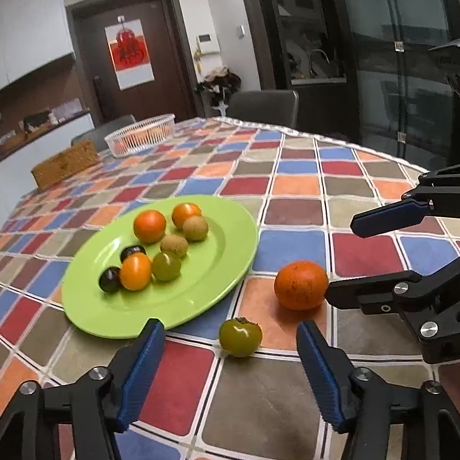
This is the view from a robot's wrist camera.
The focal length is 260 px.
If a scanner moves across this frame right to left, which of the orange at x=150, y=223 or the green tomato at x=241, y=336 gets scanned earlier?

the green tomato

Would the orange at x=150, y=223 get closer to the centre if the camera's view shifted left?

yes

